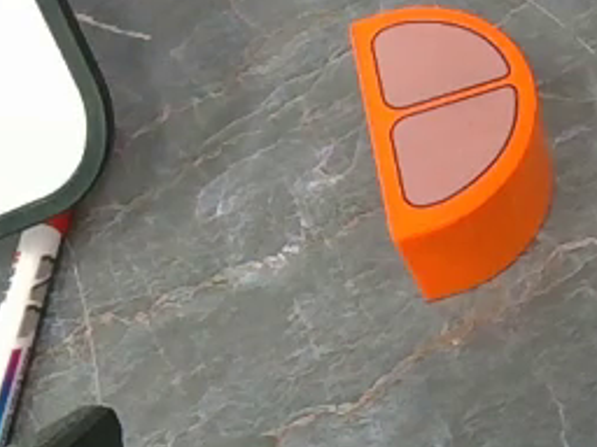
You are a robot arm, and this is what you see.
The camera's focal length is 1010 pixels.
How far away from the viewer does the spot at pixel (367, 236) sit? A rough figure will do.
Close to 0.25 metres.
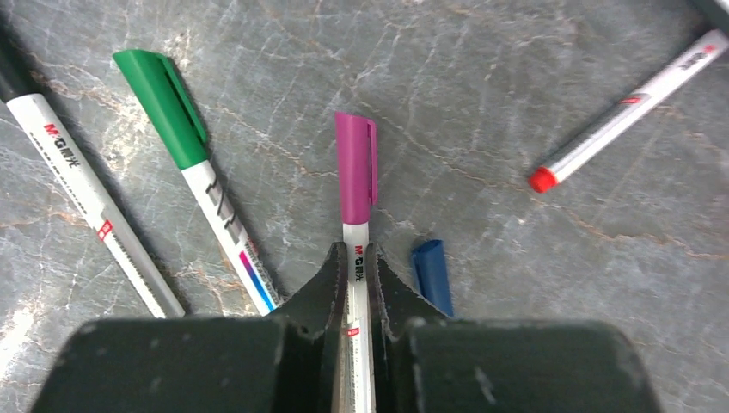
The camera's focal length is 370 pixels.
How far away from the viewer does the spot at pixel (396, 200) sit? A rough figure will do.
Close to 0.16 metres.
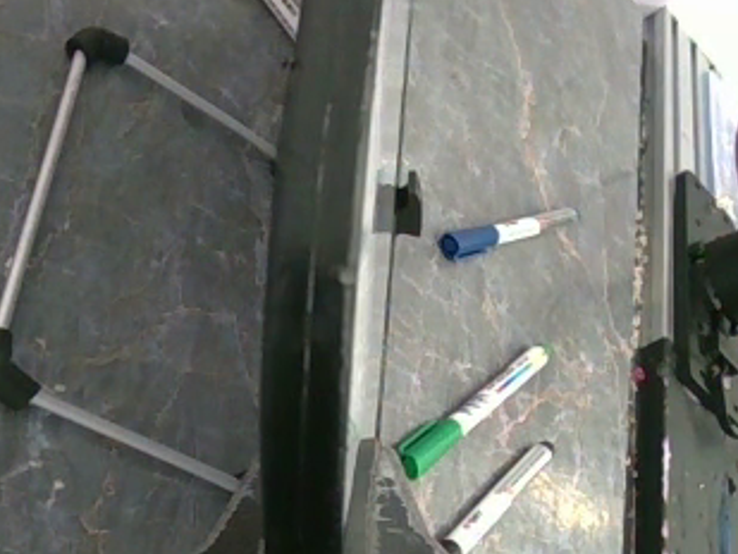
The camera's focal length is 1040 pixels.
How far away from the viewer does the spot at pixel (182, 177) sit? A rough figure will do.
Close to 0.39 metres.
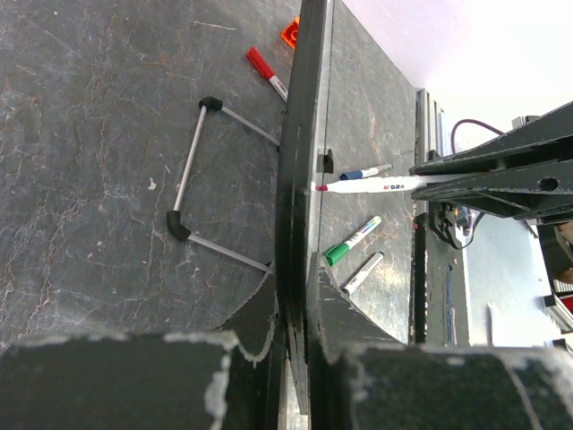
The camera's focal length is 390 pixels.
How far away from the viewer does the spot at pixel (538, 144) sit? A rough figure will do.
Close to 0.22 metres.
